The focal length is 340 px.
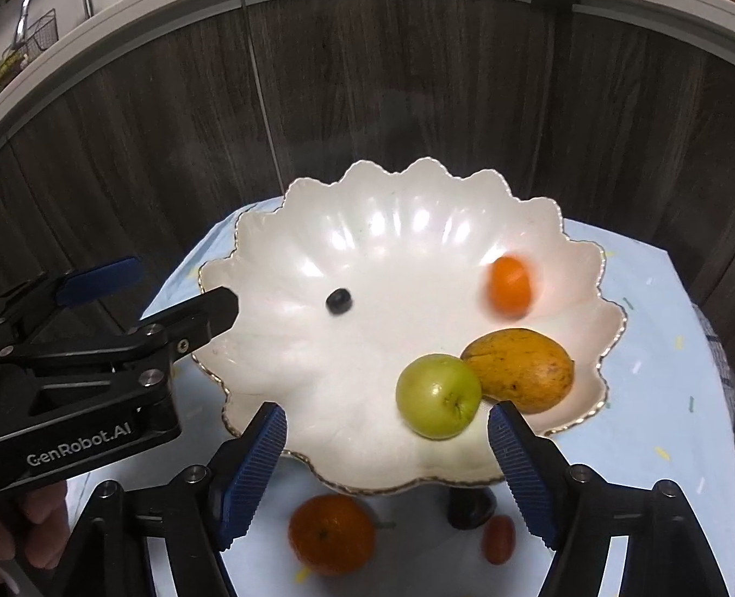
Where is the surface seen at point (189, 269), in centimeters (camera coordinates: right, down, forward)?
(-18.7, -3.2, 31.7)

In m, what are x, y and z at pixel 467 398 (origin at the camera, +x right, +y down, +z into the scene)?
(0.052, 0.052, 0.164)

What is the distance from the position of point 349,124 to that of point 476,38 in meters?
0.221

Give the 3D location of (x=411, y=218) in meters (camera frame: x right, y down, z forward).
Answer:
(0.039, -0.073, 0.299)

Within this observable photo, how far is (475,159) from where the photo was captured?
488mm

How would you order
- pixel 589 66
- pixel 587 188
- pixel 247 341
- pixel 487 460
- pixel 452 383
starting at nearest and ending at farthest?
pixel 487 460 < pixel 452 383 < pixel 247 341 < pixel 589 66 < pixel 587 188

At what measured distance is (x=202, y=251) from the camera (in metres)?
0.331

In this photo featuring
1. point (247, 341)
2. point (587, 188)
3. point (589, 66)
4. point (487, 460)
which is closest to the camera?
point (487, 460)

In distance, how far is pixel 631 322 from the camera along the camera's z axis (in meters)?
0.224

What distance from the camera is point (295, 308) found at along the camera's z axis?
0.861 feet

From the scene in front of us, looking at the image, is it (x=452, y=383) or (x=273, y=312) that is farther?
(x=273, y=312)

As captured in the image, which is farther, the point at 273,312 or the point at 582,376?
the point at 273,312

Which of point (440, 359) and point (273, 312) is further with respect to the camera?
point (273, 312)

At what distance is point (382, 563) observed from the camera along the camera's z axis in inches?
5.55

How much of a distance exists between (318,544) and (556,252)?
0.250 meters

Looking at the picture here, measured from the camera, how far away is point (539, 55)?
36.5 centimetres

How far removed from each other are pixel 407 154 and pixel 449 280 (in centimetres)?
27.1

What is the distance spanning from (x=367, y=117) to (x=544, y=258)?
0.998 feet

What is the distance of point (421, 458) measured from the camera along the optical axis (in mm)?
163

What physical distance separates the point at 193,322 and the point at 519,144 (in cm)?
55.9

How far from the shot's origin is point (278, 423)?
4.00 inches

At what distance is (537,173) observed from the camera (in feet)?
1.706

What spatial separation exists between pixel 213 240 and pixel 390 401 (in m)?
0.271
